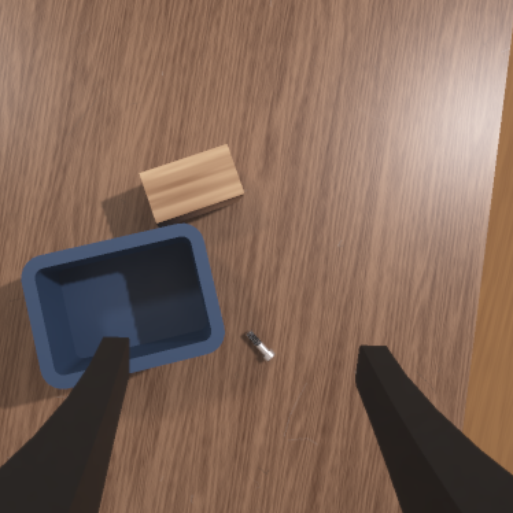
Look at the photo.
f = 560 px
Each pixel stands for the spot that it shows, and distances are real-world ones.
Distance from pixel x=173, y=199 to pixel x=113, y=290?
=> 7 centimeters
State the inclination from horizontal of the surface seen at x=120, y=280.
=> 0°
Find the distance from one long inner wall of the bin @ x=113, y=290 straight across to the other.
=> 6 centimeters
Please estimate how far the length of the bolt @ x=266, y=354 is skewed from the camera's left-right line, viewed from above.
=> 48°
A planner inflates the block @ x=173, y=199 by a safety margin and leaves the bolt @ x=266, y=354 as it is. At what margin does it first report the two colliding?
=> 8 centimeters
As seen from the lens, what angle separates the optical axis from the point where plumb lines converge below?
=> 8°
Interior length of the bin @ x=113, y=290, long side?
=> 8 centimeters
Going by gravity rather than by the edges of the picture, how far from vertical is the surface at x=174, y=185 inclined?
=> 90°
